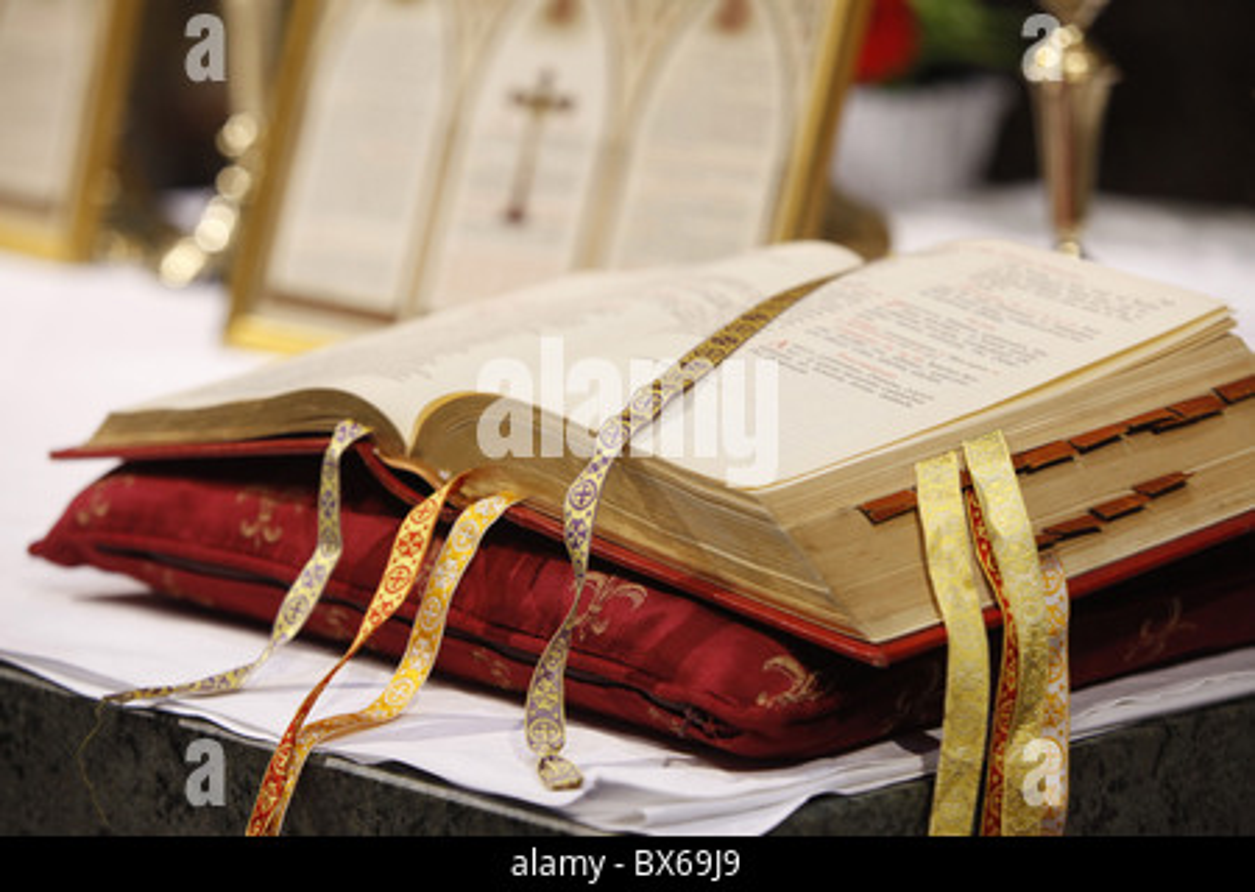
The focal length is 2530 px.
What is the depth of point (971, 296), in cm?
97.1
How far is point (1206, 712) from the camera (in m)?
0.955
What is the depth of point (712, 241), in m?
1.392
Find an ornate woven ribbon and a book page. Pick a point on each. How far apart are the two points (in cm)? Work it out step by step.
Ornate woven ribbon: pixel (587, 514), depth ≈ 87.8 cm
Book page: pixel (534, 338), depth ≈ 98.7 cm
Difference across the image ≈ 6.9 cm
Depth difference = 98.7 − 87.8 = 10.9 cm
Distance = √(difference across the image² + depth difference²) = √(6.9² + 10.9²) = 12.9 cm
